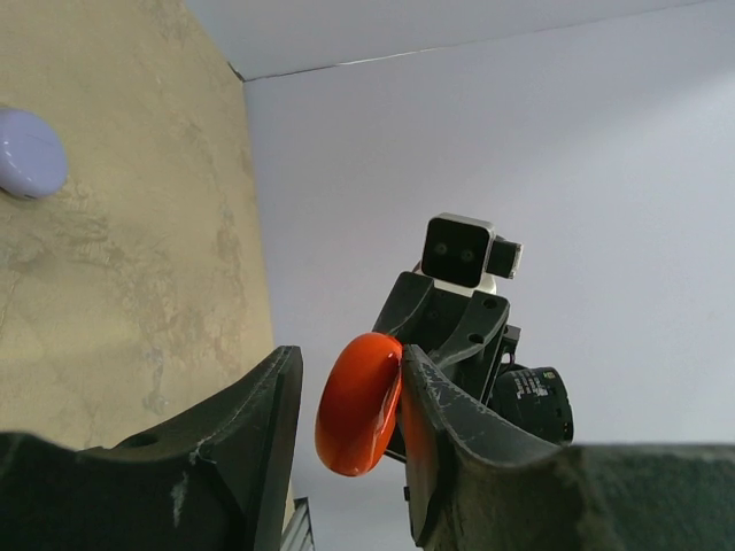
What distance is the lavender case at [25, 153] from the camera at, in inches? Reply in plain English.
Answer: Seen from the camera, the lavender case at [25, 153] lies at a depth of 9.6 inches.
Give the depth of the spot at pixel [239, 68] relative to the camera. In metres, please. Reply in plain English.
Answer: The spot at pixel [239, 68] sits 0.749 metres from the camera.
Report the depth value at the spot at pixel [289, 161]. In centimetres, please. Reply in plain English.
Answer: The depth of the spot at pixel [289, 161] is 77.1 centimetres.
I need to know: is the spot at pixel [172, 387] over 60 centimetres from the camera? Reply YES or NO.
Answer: NO
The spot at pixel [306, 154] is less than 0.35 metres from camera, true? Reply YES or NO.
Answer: NO
